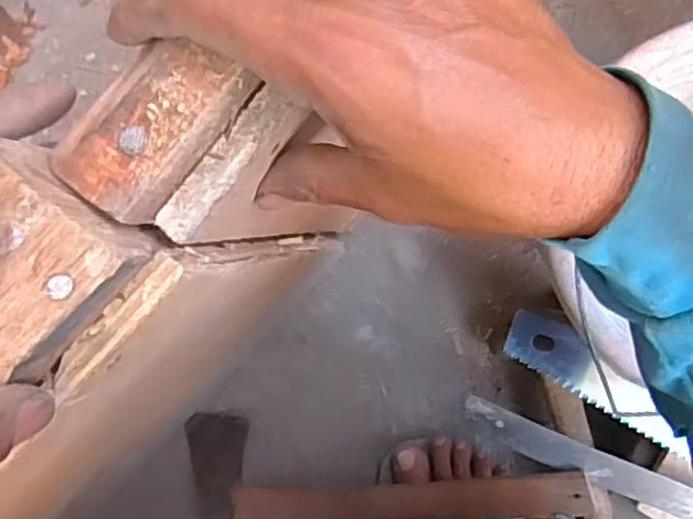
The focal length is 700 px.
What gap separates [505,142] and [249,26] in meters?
0.072

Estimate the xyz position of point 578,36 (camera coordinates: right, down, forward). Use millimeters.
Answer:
(214, -205, 601)

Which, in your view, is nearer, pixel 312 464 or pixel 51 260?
pixel 51 260

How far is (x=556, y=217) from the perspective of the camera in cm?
18.4

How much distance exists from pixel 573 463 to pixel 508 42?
1.412 feet

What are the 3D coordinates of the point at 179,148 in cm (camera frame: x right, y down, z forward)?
(-4.6, -3.3, 20.9)

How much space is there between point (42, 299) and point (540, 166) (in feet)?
0.454

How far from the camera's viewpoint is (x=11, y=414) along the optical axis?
0.207 metres

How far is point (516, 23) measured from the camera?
0.621 ft

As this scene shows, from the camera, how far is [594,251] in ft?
0.604

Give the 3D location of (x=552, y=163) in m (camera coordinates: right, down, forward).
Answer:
(0.055, -0.026, 0.178)

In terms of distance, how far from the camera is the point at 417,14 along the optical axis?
0.179 meters

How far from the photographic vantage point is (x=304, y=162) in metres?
0.232

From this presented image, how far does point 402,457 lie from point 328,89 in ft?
1.571

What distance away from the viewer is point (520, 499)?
557 mm

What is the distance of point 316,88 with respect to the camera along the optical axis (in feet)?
0.593

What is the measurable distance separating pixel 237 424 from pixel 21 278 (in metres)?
0.462

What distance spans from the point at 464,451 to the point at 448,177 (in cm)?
46.2

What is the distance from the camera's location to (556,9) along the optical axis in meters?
0.600
